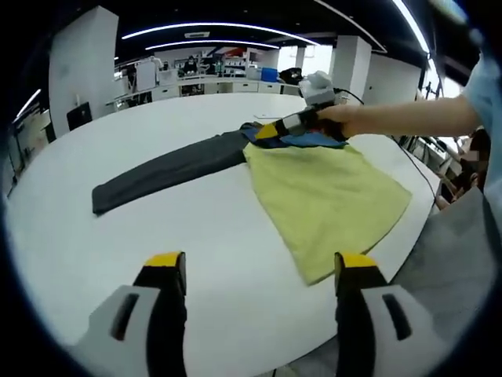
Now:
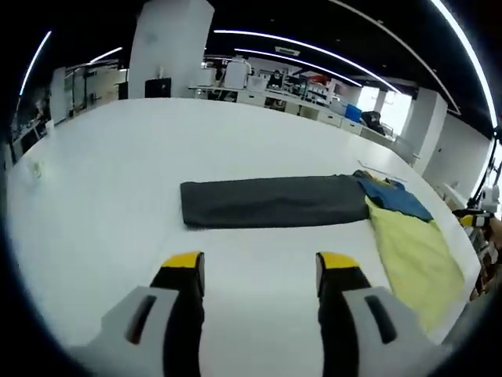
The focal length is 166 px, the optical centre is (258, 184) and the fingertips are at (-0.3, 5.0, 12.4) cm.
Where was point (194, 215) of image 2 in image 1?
[100, 205]
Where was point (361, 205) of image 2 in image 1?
[236, 152]
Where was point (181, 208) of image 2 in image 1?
[92, 204]
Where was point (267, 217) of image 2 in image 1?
[149, 186]
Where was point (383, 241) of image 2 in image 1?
[257, 177]
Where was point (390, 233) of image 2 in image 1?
[269, 168]
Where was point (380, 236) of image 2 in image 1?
[253, 174]
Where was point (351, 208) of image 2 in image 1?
[222, 158]
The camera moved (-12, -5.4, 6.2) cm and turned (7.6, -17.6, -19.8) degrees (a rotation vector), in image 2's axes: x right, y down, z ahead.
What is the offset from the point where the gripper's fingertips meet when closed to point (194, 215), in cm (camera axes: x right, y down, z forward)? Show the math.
Match in image 1: (100, 205)
Lens distortion: too large to triangulate
Depth by eye ~ 19.0 cm
Right of the camera ~ -7.8 cm
Down from the camera ~ 3.9 cm
Offset = (right, down, depth) - fingertips = (-7.8, 3.9, 19.0) - (-0.3, 5.0, 12.4) = (-7.5, -1.1, 6.6) cm
Between the fingers? no
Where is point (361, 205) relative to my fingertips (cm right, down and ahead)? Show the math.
Match in image 1: (236, 152)
Lens distortion: too large to triangulate
Depth by eye ~ 26.6 cm
Right of the camera ~ 19.3 cm
Down from the camera ~ 4.0 cm
Offset = (right, down, depth) - fingertips = (19.3, 4.0, 26.6) - (-0.3, 5.0, 12.4) = (19.6, -1.0, 14.2) cm
Between the fingers? no
